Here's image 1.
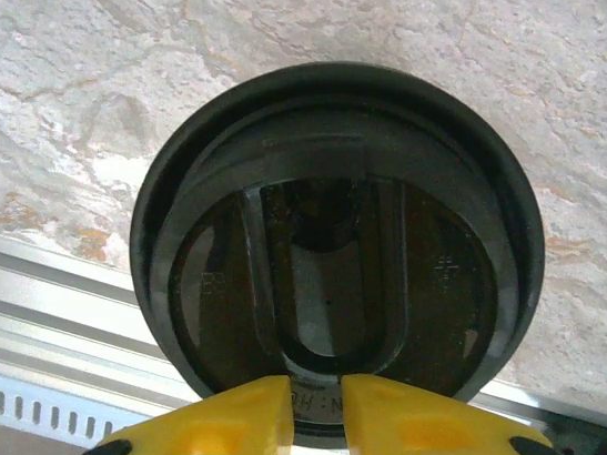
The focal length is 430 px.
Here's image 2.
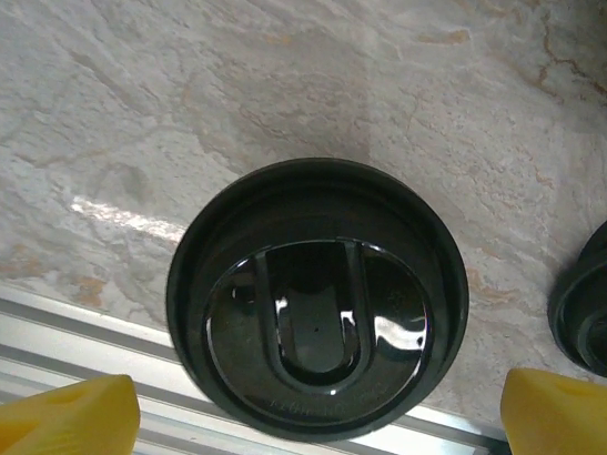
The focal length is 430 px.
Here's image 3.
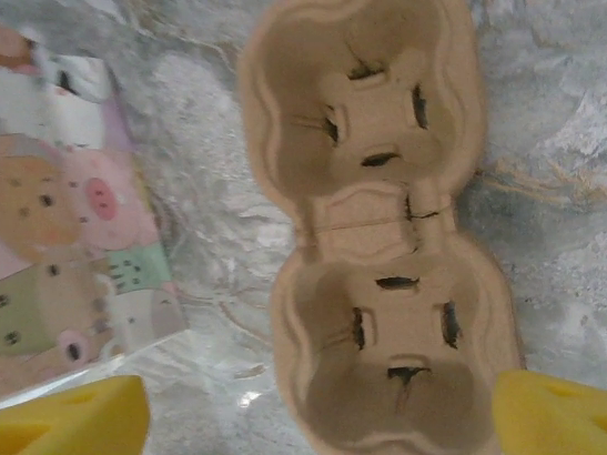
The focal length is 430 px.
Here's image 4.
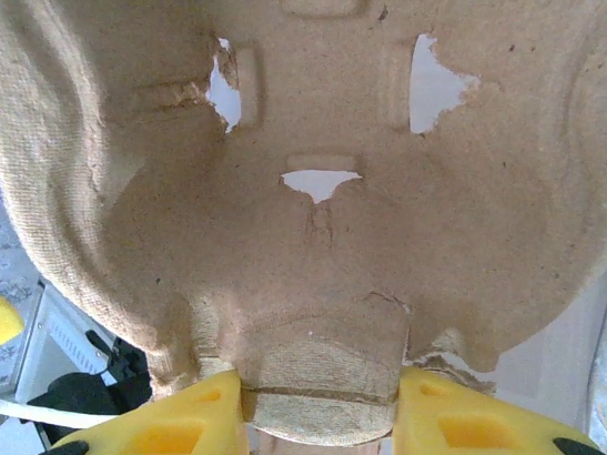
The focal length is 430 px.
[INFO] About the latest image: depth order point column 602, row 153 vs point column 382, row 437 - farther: point column 382, row 437
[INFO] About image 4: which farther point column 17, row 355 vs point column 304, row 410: point column 17, row 355
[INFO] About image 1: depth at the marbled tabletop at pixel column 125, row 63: 18.9 cm
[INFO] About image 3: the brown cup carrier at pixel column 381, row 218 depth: 17.8 cm
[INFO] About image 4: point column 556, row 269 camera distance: 7.6 cm
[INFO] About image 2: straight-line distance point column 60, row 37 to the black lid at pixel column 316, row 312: 19.5 cm
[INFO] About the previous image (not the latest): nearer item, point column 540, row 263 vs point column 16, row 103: point column 540, row 263
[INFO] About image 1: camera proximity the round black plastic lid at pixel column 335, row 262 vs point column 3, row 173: the round black plastic lid at pixel column 335, row 262
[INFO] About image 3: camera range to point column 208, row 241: 29.5 cm
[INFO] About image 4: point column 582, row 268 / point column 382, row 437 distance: 5.2 cm
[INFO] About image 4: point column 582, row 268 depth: 7.4 cm
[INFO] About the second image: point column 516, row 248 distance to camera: 23.5 cm
